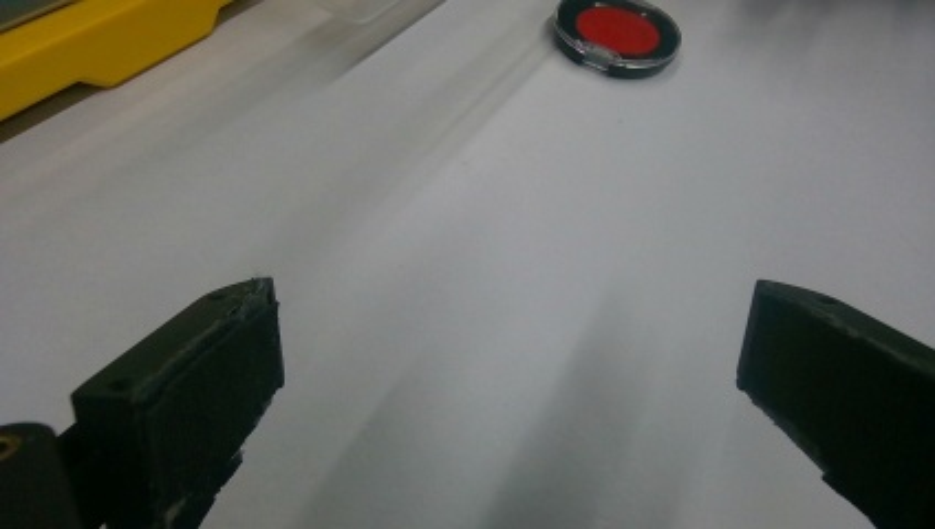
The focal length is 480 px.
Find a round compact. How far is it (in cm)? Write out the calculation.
Pixel: (618, 36)
Edges: (556, 38), (680, 38)
Apparent size = 680 − 556 = 124 px
Physical size ≈ 6.1 cm
Depth = focal length × physical size ÷ apparent size = 480 × 6.1 ÷ 124 = 23.6 cm
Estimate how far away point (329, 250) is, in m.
0.16
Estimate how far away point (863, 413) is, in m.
0.07
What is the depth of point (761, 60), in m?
0.24
